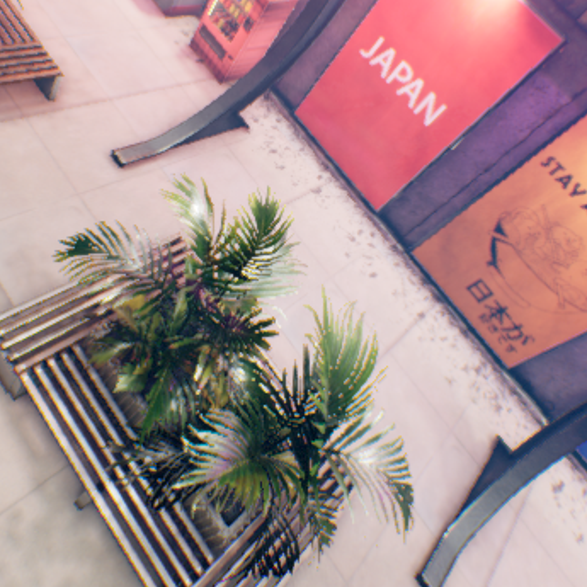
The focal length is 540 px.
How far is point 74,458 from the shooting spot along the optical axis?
556cm

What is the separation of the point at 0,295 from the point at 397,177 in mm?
6689

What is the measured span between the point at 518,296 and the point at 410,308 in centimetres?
179

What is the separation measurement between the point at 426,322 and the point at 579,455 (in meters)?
3.43

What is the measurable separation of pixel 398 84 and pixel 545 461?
20.1ft

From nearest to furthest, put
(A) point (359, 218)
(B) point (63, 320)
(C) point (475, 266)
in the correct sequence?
(B) point (63, 320)
(C) point (475, 266)
(A) point (359, 218)

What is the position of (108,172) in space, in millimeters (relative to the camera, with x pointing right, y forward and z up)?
(-2810, 7928, 1870)

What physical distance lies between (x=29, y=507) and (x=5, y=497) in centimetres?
25

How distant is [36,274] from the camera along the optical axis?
673 cm

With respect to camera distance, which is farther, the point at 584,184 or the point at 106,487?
the point at 584,184

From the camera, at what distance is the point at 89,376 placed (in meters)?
6.27

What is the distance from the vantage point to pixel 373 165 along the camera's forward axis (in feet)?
32.8

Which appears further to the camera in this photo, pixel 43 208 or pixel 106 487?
pixel 43 208

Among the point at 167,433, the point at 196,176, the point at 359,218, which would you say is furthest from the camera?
the point at 359,218

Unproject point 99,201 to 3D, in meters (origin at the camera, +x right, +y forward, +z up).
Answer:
(-2.81, 7.64, 1.37)

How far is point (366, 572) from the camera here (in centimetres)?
739

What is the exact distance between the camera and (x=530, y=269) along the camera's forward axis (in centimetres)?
909

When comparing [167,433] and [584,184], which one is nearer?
[167,433]

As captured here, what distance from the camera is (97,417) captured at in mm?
6439

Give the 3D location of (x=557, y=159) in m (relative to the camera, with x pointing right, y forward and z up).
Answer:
(3.92, 8.01, 2.06)

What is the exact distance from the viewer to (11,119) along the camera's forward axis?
7.44 meters

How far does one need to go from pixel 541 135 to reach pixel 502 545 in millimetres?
6000

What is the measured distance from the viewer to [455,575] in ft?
26.4
